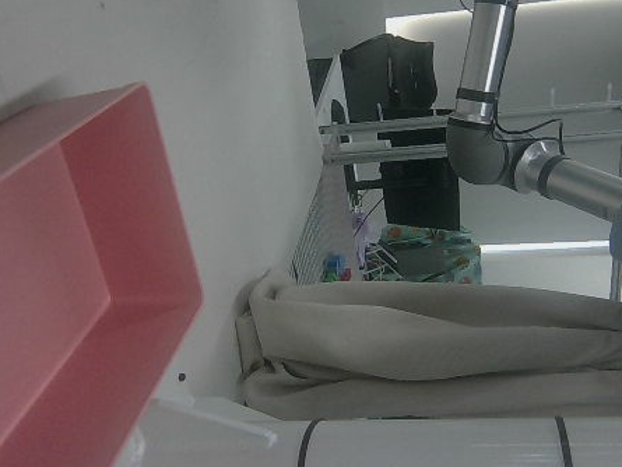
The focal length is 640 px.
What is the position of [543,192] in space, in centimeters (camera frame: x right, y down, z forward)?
(47.3, -8.4, 128.9)

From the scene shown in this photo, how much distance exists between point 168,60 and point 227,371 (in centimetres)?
48.2

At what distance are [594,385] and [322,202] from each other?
99.4 cm

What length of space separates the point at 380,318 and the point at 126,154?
56.2 centimetres

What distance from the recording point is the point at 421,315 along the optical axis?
1105mm

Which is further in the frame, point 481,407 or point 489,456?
point 481,407

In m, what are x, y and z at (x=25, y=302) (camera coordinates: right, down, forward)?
(-0.245, 0.059, 0.573)

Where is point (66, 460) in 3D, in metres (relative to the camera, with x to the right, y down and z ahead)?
(-0.185, 0.172, 0.511)

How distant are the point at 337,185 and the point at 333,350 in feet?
3.64

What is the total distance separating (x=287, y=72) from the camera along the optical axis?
1515 millimetres

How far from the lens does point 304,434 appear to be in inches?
27.65

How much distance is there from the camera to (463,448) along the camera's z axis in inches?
25.83

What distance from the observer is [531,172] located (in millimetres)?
1286

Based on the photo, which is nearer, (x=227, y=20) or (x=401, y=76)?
(x=227, y=20)

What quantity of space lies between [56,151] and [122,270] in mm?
141

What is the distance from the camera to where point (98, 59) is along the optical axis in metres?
0.70

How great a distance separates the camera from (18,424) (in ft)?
1.83

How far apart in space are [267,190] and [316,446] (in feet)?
2.30

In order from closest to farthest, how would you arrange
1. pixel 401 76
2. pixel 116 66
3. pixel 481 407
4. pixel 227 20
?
1. pixel 116 66
2. pixel 481 407
3. pixel 227 20
4. pixel 401 76

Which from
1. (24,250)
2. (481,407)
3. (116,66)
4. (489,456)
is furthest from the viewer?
(481,407)

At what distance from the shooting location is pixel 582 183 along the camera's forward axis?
3.959ft

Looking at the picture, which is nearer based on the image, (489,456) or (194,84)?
(489,456)

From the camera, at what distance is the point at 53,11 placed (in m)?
0.62
